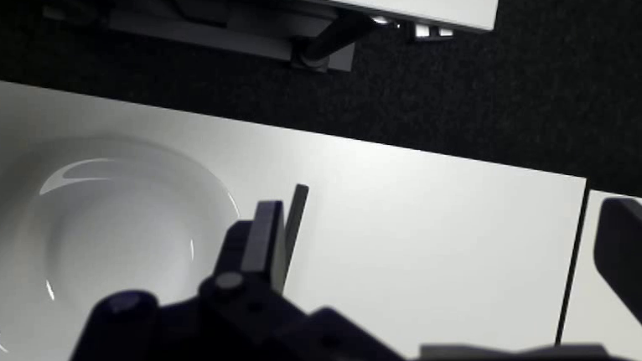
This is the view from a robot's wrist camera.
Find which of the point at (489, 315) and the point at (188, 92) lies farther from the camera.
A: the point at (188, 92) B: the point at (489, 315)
A
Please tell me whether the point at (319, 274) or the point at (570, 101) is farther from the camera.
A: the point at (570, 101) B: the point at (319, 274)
A
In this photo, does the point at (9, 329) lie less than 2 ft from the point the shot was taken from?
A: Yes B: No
A
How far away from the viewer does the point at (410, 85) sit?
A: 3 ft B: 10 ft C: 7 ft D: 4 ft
D
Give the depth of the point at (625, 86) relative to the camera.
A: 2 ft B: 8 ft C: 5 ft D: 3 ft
C
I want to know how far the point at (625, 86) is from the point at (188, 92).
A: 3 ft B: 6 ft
A
